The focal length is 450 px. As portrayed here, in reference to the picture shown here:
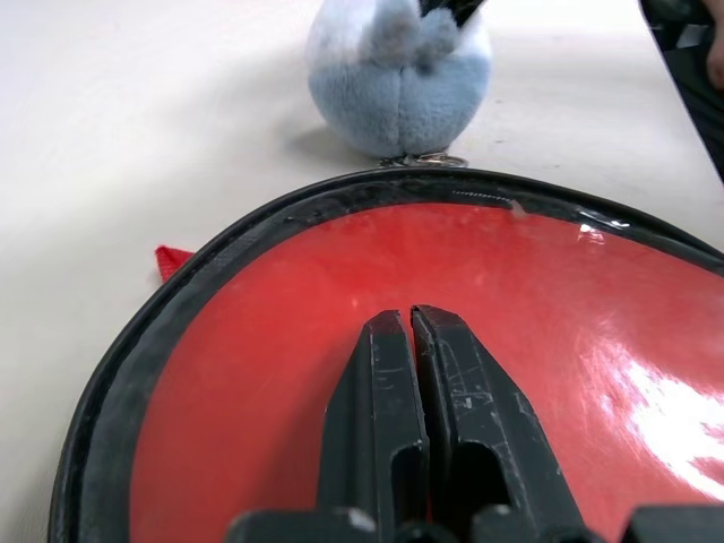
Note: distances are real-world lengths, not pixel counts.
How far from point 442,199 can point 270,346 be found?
75 millimetres

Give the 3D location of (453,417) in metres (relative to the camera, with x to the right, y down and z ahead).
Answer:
(0.013, 0.020, 0.063)

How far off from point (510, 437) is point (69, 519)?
0.266ft

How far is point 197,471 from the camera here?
0.294 feet

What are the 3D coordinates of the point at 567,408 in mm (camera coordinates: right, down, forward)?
(47, 31, 101)

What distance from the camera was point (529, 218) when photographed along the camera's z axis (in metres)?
0.14

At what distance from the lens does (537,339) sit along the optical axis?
4.40 inches

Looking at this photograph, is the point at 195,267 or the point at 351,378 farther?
the point at 195,267

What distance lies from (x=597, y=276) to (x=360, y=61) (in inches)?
4.27

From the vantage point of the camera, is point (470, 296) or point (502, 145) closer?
point (470, 296)

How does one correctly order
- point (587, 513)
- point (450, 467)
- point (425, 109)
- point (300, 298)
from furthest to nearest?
point (425, 109) > point (300, 298) > point (587, 513) > point (450, 467)

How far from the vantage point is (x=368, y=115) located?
0.17m

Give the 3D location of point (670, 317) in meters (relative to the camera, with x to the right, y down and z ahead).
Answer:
(0.081, 0.011, 0.116)

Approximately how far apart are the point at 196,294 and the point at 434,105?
4.40 inches

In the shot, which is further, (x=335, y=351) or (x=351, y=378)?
(x=335, y=351)

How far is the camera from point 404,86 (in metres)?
0.16

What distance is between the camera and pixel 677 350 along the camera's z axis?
110 mm

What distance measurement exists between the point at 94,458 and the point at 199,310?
40mm

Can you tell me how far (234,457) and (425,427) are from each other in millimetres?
48

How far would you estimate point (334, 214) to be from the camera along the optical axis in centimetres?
14.3

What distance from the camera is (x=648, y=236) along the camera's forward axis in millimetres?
135

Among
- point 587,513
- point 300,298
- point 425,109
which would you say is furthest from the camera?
point 425,109

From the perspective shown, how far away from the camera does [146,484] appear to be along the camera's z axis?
0.09m
